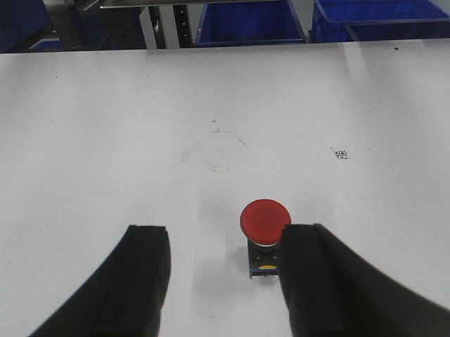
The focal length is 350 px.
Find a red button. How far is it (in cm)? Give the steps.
Position in the image: (264, 217)
Edge pixels: (251, 241), (276, 201)
Apparent size = √((276 - 251)² + (241 - 201)²) = 47 px
Real size ≈ 3.7 cm
Depth = focal length × real size / apparent size = 350 × 3.7 / 47 = 27.6 cm
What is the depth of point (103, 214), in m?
0.36
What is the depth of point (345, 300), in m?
0.08
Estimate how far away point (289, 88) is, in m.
0.47
